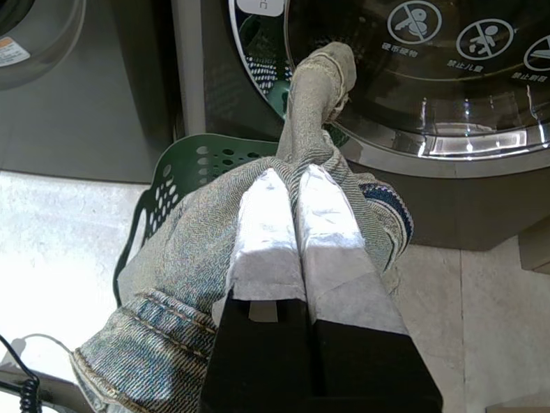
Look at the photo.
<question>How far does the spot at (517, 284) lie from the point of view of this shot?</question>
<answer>Around 99.3 cm.</answer>
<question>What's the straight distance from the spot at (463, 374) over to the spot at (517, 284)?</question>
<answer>Around 23.7 cm.</answer>
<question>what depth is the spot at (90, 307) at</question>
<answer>Around 86.4 cm.</answer>
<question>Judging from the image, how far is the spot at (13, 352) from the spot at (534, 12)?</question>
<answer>Around 93.7 cm.</answer>
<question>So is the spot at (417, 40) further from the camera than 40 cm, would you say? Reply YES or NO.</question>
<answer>YES.</answer>
